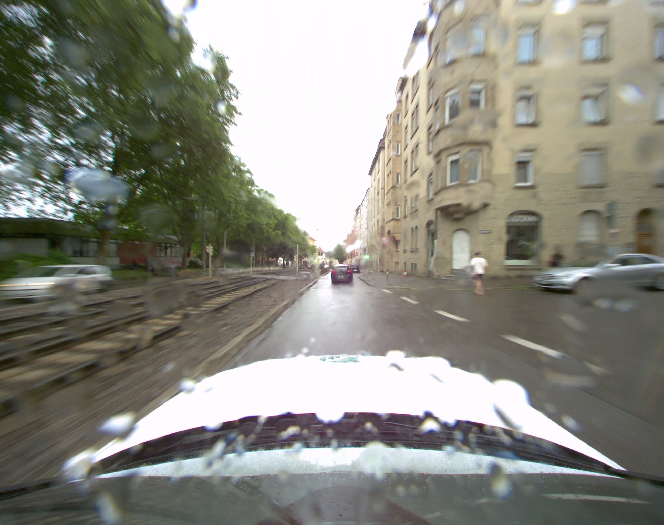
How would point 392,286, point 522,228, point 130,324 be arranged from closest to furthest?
1. point 130,324
2. point 392,286
3. point 522,228

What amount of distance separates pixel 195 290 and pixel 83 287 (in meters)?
4.83

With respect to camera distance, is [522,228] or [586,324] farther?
[522,228]

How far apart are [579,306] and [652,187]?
42.5 feet

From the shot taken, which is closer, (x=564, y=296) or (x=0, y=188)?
(x=564, y=296)

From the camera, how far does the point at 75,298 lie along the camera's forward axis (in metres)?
11.1

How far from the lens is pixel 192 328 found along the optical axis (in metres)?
6.30

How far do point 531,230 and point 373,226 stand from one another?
103 ft

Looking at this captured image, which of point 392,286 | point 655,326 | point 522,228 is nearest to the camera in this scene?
point 655,326

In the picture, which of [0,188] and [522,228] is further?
[0,188]

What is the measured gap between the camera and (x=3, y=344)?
510 centimetres

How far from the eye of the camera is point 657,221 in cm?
1355

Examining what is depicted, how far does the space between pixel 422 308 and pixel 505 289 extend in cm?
550

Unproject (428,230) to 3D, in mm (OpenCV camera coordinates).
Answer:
(6987, -2296, 18847)

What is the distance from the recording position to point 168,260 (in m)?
36.8

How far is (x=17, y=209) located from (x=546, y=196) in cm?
4181

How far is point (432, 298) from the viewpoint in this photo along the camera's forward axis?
9.91 meters

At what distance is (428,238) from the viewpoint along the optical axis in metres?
18.9

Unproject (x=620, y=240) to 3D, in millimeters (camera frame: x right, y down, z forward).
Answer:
(15513, -1130, 13558)

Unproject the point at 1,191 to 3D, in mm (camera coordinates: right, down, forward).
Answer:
(-30088, -6172, 22301)

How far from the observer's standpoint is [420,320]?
641 cm

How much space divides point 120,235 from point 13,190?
8.10m

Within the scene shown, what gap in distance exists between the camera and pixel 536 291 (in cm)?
1005
